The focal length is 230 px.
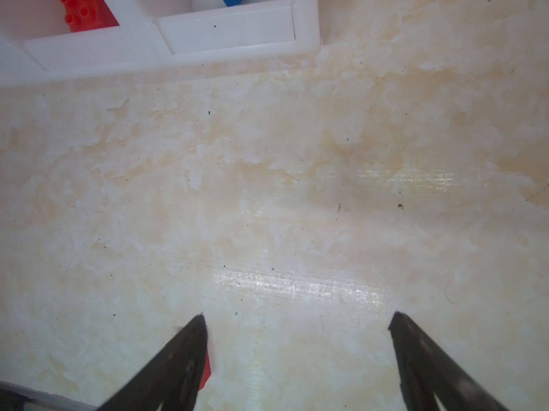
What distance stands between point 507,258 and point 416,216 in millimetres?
66

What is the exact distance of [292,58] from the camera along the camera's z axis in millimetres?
177

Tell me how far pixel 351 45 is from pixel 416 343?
180 millimetres

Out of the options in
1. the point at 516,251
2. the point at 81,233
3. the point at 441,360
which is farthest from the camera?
the point at 81,233

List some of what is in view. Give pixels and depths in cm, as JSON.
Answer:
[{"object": "marbled worktop", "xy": [322, 160], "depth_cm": 17.9}]

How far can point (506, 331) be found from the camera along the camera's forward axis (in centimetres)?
15.2

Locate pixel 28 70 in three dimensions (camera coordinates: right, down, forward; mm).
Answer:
(-199, -104, 208)

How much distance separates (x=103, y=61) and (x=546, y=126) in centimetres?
31.9

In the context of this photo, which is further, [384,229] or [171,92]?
[171,92]

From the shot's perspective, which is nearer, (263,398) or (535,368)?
(535,368)

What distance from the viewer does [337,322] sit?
19.0 cm

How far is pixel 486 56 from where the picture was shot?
13.8 centimetres

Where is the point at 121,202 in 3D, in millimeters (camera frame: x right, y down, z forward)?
(-147, -3, 242)

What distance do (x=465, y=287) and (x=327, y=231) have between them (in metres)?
0.107

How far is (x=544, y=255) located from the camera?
0.460ft

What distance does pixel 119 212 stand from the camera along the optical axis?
0.803 ft

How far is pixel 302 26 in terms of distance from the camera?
136 millimetres

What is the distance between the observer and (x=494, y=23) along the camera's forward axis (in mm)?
135
